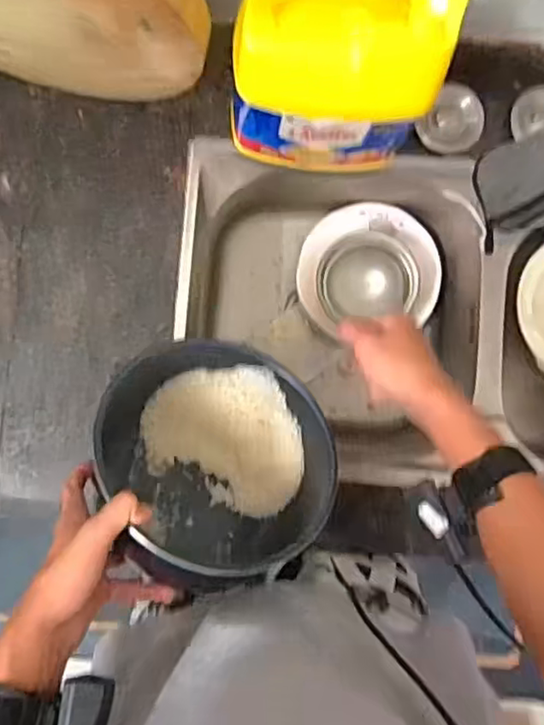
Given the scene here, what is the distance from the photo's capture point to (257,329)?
3.249ft

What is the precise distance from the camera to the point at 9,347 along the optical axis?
2.479ft

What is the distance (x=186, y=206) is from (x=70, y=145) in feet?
0.55

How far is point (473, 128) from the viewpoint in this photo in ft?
2.58

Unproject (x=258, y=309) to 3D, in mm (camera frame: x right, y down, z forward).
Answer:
(-25, -90, 988)

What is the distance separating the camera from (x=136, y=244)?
769 millimetres

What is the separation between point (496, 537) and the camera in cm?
50.9

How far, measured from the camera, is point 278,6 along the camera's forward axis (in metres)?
0.50

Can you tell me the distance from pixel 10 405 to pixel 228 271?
0.38 meters

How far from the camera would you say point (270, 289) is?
98.5 centimetres

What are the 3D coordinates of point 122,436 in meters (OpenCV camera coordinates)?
(-0.163, 0.075, 0.676)

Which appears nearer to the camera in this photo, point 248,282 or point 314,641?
point 314,641

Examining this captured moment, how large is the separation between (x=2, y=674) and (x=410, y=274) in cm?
65.8

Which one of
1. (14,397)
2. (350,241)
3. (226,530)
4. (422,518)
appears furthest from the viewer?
(350,241)

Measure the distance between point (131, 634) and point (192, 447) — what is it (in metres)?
0.19

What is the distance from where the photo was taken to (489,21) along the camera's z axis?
712 mm

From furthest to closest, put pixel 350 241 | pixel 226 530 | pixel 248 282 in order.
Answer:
pixel 248 282
pixel 350 241
pixel 226 530

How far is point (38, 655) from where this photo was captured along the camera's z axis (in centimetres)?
47.1

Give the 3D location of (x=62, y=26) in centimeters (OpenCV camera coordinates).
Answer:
(-20.7, -33.2, 57.2)

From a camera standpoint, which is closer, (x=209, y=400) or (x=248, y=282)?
(x=209, y=400)

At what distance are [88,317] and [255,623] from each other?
40.7 cm

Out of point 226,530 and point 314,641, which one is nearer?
point 314,641

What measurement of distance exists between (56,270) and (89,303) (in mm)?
58
